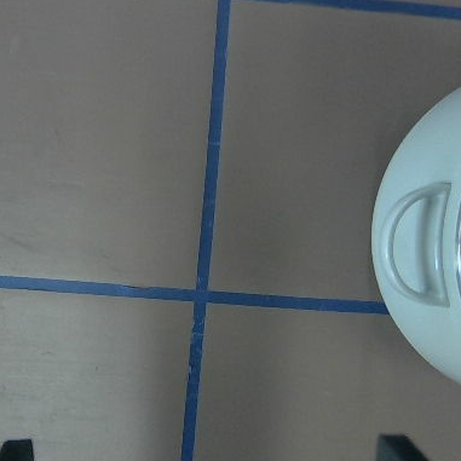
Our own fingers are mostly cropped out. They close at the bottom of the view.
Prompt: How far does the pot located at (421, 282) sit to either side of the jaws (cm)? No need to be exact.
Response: 15 cm right

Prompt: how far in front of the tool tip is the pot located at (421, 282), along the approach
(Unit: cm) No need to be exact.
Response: 18 cm

